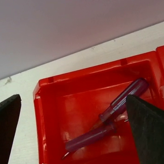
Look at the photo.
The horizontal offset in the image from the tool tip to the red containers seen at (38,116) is 0.048 meters to the left.
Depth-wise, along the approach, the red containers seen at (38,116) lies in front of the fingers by 0.040 meters.
